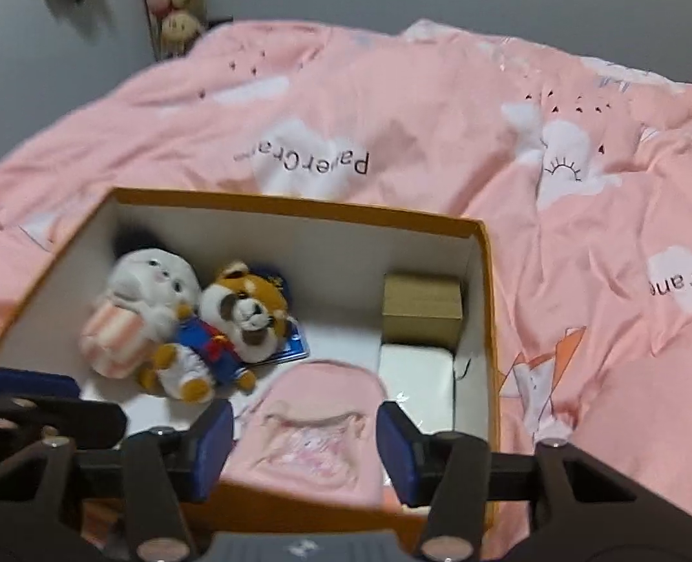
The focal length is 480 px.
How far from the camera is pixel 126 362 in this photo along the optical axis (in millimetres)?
329

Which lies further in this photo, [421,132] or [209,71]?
[209,71]

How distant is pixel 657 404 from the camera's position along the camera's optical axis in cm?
23.4

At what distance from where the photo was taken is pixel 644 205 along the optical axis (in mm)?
511

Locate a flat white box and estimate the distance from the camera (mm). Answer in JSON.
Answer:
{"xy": [413, 368], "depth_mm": 350}

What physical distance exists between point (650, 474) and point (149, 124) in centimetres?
66.4

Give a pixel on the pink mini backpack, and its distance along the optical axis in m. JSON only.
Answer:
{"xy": [314, 429], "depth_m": 0.279}

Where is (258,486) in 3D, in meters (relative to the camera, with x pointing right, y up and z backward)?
(-0.037, -0.090, -0.197)

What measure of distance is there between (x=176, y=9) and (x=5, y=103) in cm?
90.8

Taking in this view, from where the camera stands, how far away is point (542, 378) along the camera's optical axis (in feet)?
1.18

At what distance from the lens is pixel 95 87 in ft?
5.64

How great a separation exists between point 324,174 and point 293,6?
67.90 inches

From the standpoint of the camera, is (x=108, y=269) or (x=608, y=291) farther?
(x=608, y=291)

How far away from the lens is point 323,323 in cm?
41.4

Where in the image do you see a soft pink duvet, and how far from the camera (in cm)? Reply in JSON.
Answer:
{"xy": [604, 224], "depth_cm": 47.7}

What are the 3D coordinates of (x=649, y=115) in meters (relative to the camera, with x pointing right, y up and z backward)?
(0.544, 0.294, -0.701)

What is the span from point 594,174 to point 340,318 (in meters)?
0.41

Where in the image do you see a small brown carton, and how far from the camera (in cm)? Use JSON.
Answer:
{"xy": [423, 298], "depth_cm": 35.8}

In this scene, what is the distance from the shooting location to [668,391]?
0.786 feet

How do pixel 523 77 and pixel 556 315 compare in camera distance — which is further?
pixel 523 77

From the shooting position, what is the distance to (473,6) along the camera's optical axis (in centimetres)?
167.9
